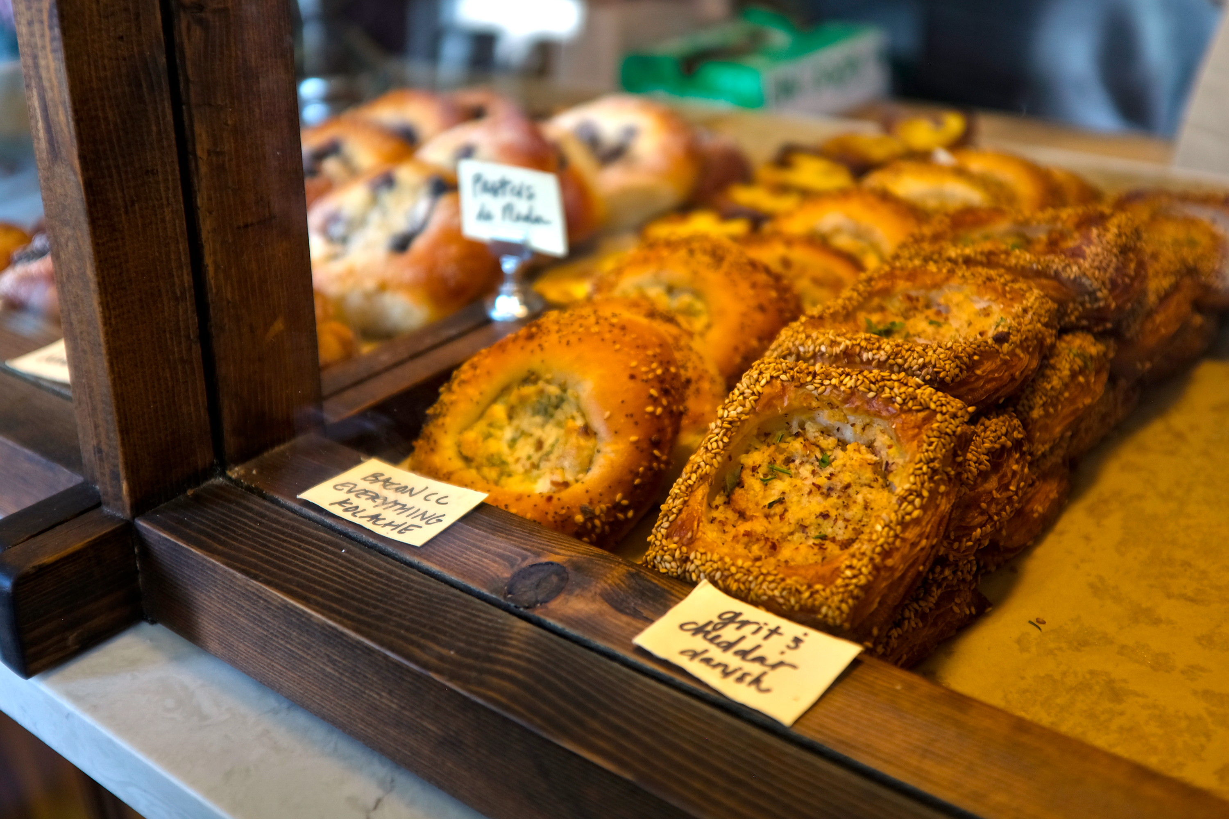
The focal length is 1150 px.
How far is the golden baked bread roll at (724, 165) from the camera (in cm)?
82.2
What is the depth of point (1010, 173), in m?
0.694
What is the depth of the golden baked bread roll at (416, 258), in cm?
64.3
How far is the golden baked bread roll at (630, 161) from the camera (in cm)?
80.0
